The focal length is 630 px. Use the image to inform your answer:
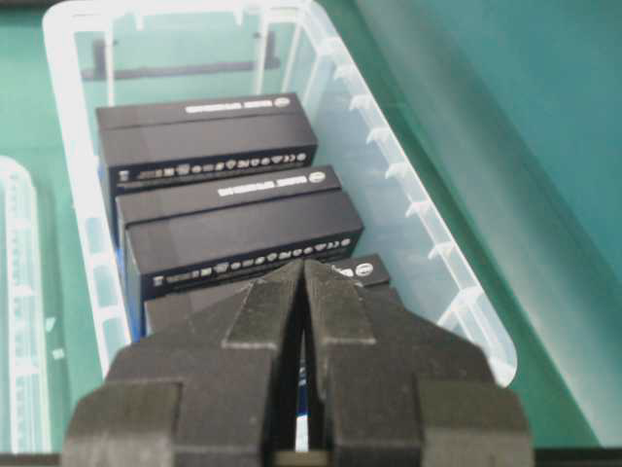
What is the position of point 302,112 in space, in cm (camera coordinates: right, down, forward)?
(-0.3, -9.0, 43.8)

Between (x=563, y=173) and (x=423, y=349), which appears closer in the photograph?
(x=423, y=349)

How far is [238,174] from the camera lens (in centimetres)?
42.0

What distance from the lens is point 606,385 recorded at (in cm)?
47.6

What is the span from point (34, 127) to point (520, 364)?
447mm

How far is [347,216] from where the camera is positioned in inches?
15.50

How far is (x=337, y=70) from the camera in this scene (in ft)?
1.361

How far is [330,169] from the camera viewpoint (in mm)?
413

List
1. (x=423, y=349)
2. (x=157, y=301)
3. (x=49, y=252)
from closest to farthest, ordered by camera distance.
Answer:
(x=423, y=349)
(x=157, y=301)
(x=49, y=252)

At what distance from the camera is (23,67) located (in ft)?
1.934

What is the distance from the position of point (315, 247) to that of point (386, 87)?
32.7 centimetres

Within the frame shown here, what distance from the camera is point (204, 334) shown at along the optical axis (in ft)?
0.303

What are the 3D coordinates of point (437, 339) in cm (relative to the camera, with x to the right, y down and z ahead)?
(1.9, 1.4, 9.0)

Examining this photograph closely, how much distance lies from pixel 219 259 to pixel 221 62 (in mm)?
171

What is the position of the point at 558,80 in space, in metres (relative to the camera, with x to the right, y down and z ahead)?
(0.198, -0.127, 0.496)

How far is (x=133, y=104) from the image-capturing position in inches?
17.77

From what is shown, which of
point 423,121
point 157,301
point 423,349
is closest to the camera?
point 423,349

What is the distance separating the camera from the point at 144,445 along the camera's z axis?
0.067m

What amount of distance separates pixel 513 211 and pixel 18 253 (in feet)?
1.319

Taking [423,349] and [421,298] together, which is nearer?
[423,349]

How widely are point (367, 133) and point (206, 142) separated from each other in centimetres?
10.2

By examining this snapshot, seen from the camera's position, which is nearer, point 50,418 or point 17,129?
point 50,418

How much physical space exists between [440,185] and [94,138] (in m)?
0.314
